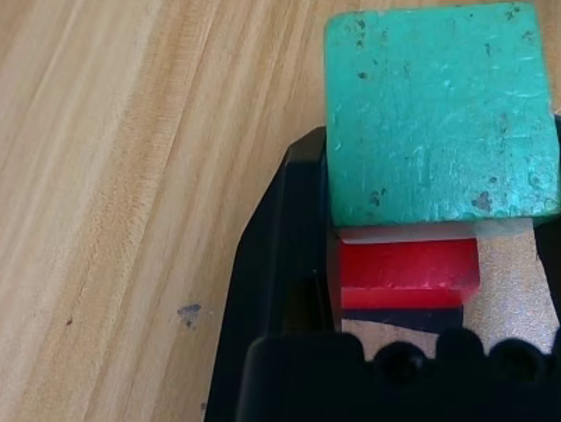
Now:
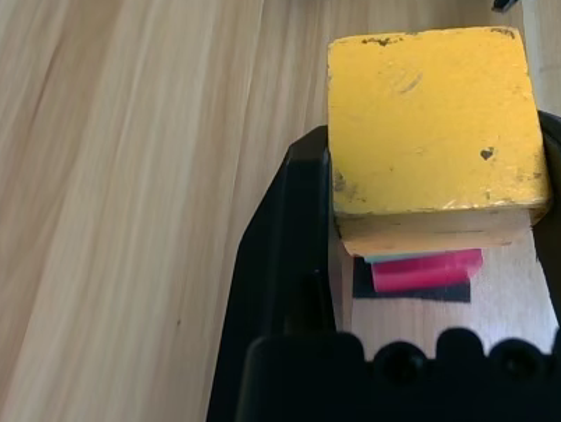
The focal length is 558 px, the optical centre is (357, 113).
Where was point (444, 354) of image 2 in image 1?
on the gripper
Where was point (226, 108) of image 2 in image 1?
[177, 53]
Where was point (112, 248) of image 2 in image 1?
[6, 212]
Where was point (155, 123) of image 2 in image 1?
[87, 64]
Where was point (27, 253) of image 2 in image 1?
out of view
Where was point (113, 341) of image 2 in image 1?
out of view
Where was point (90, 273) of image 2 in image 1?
out of view
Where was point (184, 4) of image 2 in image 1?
out of view
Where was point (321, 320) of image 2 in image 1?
on the gripper
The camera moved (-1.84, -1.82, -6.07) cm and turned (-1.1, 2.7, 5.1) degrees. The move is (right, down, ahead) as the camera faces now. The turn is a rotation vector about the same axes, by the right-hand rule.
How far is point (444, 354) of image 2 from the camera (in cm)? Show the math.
Match in image 1: it moves with the camera, so can't triangulate
Estimated depth ≈ 6.2 cm
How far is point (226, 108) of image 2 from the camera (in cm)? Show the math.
Match in image 1: (177, 53)
Lens distortion: small
Without the rotation = (177, 53) rotated by (1.1, -2.7, -5.1) degrees = (142, 59)
Disparity in x = 142 - 226 = -84 px
Pixels from centre = 142 - 357 = -215 px
Depth = (focal length · move right - pixels from centre · move ahead) / disparity = (558 · (-1.84) - (-215) · (-6.07)) / (-84) = (-1026.72 - 1305.05) / (-84) = -2331.77 / (-84) = 27.8 cm
